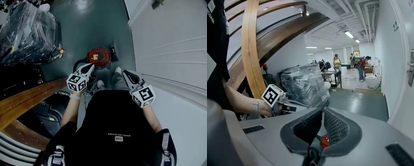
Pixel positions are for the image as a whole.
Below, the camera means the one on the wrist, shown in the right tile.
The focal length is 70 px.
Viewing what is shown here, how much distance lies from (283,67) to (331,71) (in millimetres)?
2007

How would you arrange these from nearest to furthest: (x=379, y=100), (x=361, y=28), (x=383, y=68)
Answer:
(x=379, y=100), (x=383, y=68), (x=361, y=28)

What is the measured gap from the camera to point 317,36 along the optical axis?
338.4 centimetres

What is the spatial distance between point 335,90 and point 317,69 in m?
1.399

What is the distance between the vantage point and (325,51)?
4858 millimetres

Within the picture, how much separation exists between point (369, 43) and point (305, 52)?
4.902 metres

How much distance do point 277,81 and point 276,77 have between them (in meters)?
0.140

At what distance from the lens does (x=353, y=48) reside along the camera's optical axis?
155.30 inches

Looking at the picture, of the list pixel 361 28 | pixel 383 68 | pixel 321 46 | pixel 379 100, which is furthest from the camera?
pixel 321 46

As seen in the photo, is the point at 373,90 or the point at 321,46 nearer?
the point at 373,90

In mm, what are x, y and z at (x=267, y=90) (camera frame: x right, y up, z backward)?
(-174, -33, -254)

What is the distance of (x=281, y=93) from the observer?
264mm

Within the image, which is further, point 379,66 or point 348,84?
point 348,84

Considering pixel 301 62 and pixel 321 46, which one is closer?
pixel 301 62

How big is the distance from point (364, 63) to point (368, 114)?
2.875 metres

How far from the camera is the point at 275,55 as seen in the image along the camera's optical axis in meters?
1.906

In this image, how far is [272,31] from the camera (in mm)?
701

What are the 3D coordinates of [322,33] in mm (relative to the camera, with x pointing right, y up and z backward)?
(533, 2655, -2906)

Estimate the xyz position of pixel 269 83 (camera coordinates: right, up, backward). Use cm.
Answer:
(-81.5, -1.5, -124.4)

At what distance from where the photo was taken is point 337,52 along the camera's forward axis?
4.563 m

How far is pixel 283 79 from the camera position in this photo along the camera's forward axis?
1.232 meters

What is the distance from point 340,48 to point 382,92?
4.279m

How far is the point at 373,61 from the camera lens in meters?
3.445
